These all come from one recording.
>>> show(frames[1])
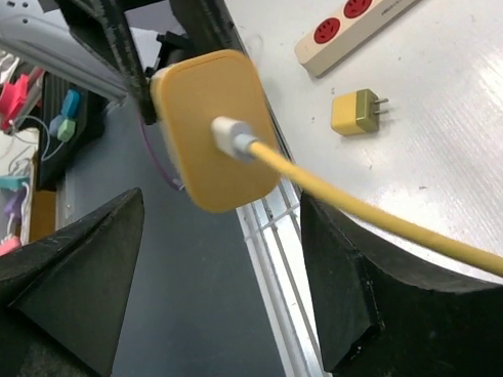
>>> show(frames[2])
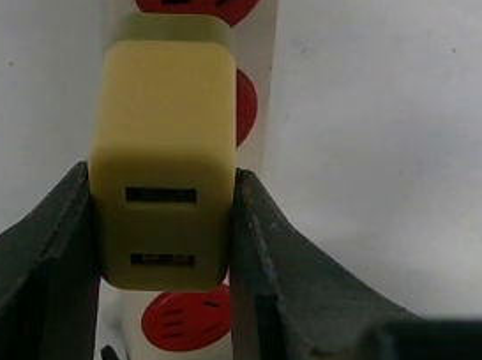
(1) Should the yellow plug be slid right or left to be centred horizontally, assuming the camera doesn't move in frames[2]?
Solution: Right
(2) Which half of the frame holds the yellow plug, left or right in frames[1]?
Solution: Right
